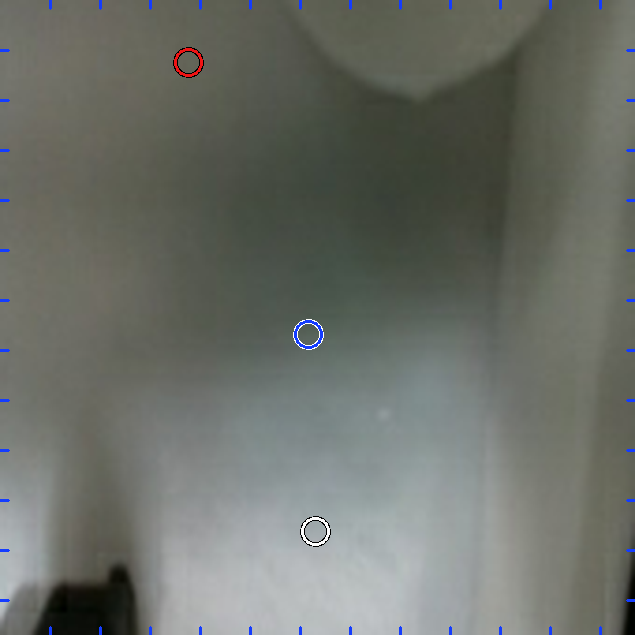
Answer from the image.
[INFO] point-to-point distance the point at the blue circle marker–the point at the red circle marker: 2.7 cm
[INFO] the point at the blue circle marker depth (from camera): 8.8 cm
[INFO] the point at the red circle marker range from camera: 8.0 cm
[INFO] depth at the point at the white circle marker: 9.5 cm
